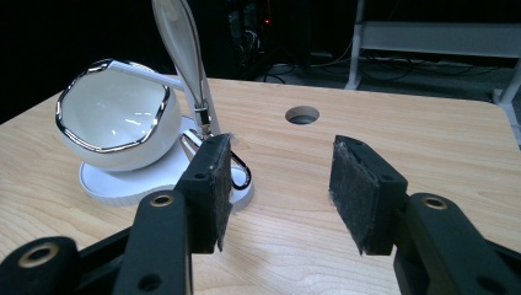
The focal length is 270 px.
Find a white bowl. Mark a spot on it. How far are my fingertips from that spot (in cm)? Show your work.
Where the fingertips would meet: at (281, 162), depth ≈ 11.2 cm
White bowl: at (118, 111), depth ≈ 34.9 cm
Ahead = object depth - fingertip depth = 34.9 - 11.2 = 23.7 cm
Right of the fingertips ≈ -19.5 cm
Down from the fingertips ≈ -5.4 cm
Straight-line distance = √(ahead² + right² + down²) = √(23.7² + (-19.5)² + (-5.4)²) = 31.2 cm
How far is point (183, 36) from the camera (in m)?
0.173
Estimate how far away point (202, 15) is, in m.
1.559
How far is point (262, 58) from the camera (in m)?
1.872
